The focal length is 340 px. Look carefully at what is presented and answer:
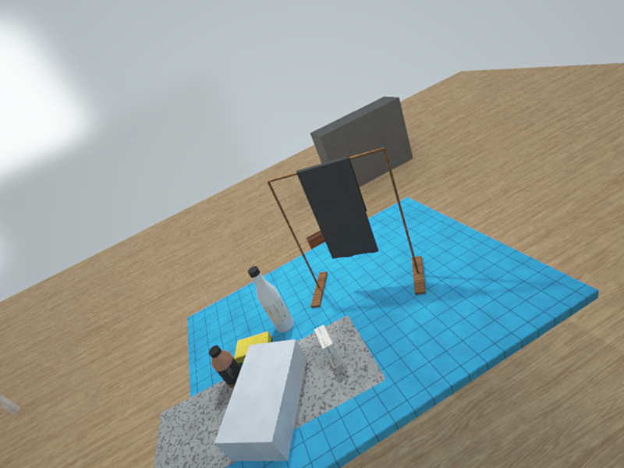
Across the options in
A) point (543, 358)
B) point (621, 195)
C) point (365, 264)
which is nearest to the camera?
point (365, 264)

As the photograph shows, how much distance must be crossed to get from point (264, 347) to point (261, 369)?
0.218 feet

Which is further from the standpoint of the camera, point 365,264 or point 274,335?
point 365,264

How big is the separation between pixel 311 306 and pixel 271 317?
0.446 feet

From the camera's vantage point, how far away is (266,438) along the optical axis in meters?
0.68

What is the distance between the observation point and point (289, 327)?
1026mm

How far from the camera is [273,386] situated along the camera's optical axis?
0.78 m

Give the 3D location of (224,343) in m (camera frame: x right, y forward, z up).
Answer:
(-0.282, 1.083, -0.352)

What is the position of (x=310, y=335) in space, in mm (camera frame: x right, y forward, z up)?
(-6, 976, -294)

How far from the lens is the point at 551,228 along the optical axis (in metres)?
2.09

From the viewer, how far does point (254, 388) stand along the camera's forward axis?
0.79 meters

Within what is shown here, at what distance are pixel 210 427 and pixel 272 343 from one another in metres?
0.25

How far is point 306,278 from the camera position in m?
1.21

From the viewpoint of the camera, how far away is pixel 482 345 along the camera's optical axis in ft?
2.50

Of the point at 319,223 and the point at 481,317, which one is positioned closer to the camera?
the point at 481,317

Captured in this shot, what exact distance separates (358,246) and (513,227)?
1720mm

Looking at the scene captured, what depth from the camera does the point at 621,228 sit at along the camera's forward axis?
1.90m

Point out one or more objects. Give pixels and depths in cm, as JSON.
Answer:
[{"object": "box", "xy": [328, 346], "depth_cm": 81.8}, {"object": "bottle", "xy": [271, 302], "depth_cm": 96.6}]
